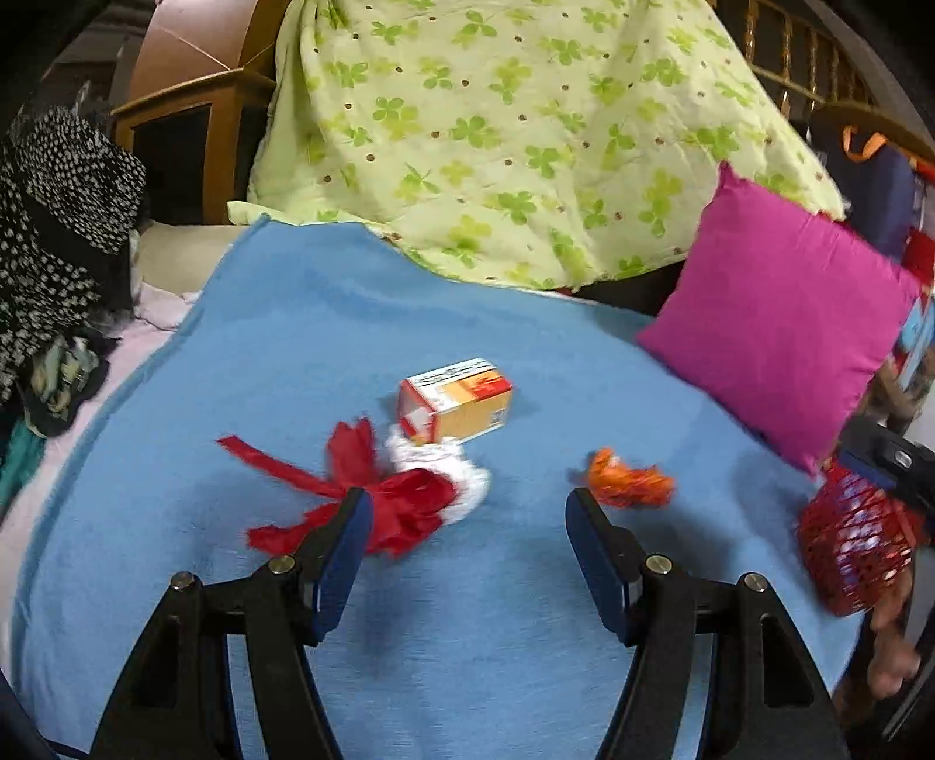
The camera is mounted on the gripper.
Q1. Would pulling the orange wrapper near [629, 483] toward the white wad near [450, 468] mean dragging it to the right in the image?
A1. no

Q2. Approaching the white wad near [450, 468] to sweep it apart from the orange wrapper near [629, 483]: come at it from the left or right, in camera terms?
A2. right

